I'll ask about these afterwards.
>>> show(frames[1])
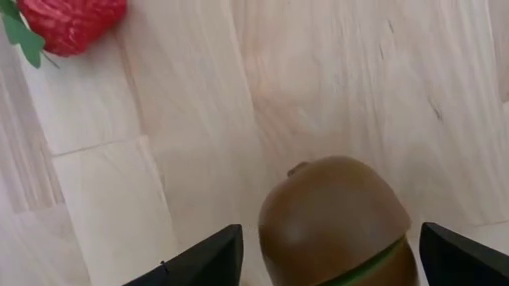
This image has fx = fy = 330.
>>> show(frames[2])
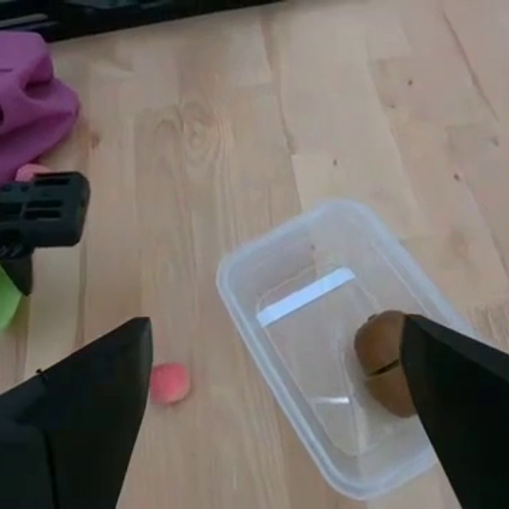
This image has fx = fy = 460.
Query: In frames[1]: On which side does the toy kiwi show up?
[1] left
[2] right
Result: 2
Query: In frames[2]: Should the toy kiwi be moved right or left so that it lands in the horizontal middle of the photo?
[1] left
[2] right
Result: 1
